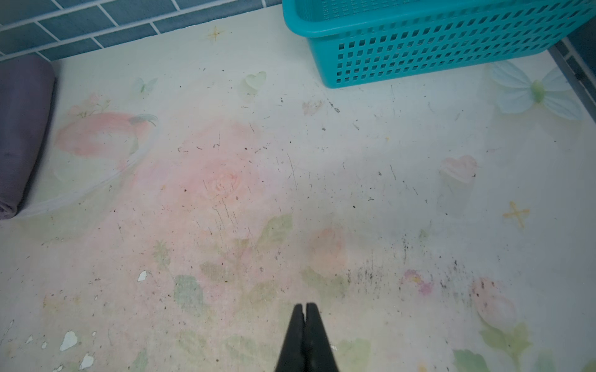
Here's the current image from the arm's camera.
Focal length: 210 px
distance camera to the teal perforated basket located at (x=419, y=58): 25.3 cm
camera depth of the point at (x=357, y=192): 24.7 cm
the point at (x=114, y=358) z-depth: 22.7 cm
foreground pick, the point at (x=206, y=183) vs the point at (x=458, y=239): the point at (x=458, y=239)
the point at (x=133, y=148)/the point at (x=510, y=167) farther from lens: the point at (x=133, y=148)
